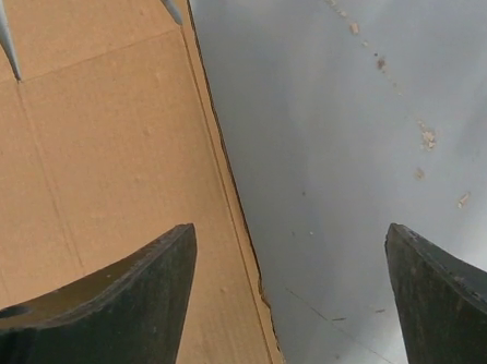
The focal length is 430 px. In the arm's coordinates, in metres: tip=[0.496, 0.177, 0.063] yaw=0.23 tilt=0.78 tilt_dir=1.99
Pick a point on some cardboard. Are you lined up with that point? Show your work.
Cardboard: at (81, 148)
Where the gripper would land if lowered vertically: (306, 202)
Offset right in the picture ≈ -0.116 m
Offset up in the picture ≈ 0.024 m
Picture right, in the arm's axes = (cos(yaw), sin(yaw)) = (cos(0.23), sin(0.23)) = (0.974, 0.228)
Picture up, in the arm's axes = (-sin(yaw), cos(yaw)) = (-0.228, 0.974)
Move = offset right * picture right + offset up * picture up = -0.116 * (0.974, 0.228) + 0.024 * (-0.228, 0.974) = (-0.118, -0.003) m
Goal = tip + move = (0.496, 0.177) + (-0.118, -0.003) = (0.378, 0.174) m
Length of the move = sqrt((-0.118)^2 + (-0.003)^2) = 0.118 m
Lined up (within 0.02 m)? 0.118 >= 0.02, so no
